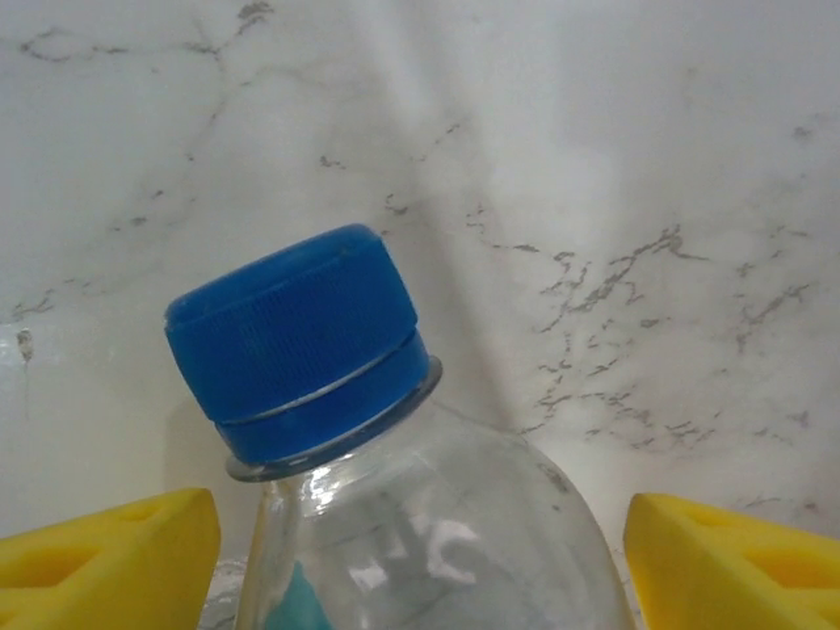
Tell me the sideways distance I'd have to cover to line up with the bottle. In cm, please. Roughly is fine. left by 1 centimeter
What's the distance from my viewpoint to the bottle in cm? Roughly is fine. 7 centimeters
